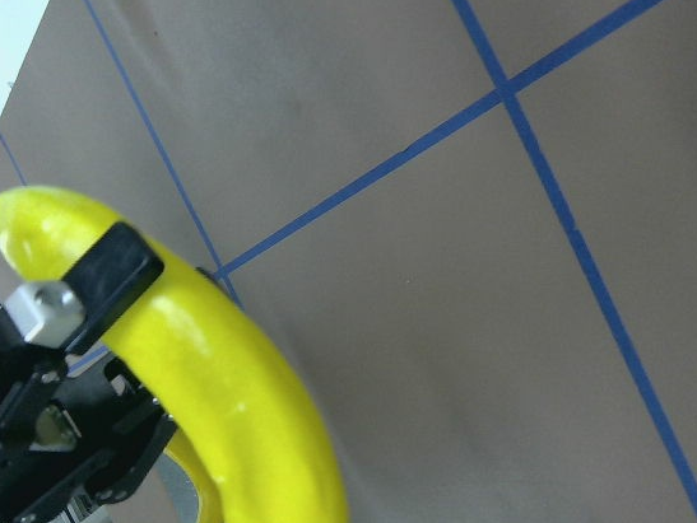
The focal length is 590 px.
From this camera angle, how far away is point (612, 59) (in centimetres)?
34.8

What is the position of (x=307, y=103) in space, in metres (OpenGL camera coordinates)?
(-0.035, 0.137, -0.514)

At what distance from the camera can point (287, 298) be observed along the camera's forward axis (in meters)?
0.620

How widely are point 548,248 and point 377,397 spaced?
247 mm

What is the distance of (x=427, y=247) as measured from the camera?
48.0cm

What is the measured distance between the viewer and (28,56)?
2.666ft

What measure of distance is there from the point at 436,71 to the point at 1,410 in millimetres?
349

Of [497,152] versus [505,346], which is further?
[505,346]

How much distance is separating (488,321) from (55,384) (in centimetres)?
34.9

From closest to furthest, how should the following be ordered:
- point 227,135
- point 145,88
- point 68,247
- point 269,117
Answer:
point 68,247, point 269,117, point 227,135, point 145,88

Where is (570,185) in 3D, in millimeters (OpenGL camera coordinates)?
(147, 51, -388)

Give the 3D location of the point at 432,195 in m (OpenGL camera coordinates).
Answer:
(0.066, 0.052, -0.461)

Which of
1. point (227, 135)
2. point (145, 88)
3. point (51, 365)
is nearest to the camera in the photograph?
point (51, 365)

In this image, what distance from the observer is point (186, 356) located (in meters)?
0.188

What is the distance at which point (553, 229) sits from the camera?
406 mm

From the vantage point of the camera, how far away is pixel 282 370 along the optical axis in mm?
195

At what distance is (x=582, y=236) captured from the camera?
0.394 metres

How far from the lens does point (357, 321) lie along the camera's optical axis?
0.562m

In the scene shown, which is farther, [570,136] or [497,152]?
[497,152]

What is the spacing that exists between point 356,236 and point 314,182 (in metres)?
0.064

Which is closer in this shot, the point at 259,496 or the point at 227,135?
the point at 259,496

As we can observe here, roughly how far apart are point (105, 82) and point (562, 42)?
0.553m

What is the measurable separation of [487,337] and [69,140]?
64.7 cm
